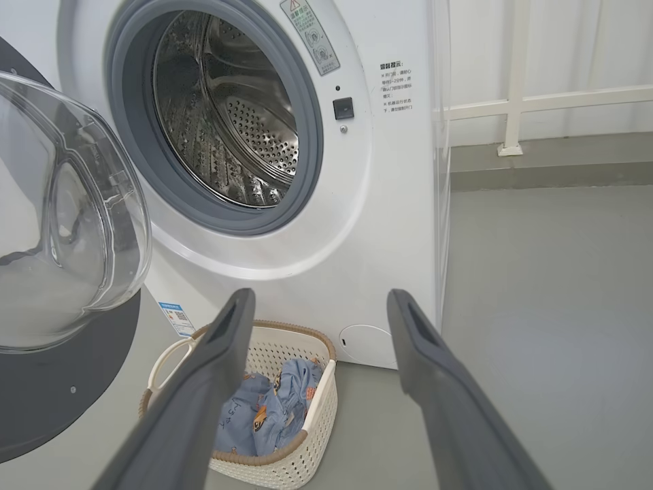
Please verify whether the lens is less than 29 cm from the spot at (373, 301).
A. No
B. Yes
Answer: A.
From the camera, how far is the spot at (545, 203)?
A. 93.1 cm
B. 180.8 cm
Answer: A.
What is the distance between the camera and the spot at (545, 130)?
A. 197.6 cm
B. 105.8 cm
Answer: B.
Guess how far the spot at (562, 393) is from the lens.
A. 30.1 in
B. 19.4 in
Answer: B.
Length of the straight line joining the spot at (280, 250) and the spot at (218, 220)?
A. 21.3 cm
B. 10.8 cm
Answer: B.
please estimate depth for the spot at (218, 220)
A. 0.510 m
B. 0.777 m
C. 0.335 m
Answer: A.
